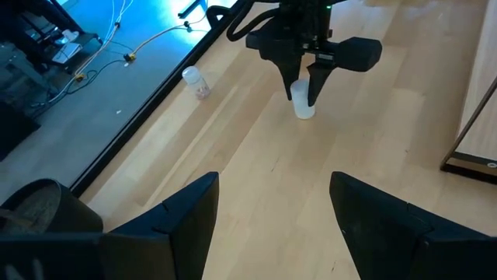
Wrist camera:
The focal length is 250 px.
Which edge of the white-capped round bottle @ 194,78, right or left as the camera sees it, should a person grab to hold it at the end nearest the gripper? right
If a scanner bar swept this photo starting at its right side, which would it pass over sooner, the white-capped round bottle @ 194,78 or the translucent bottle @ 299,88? the translucent bottle
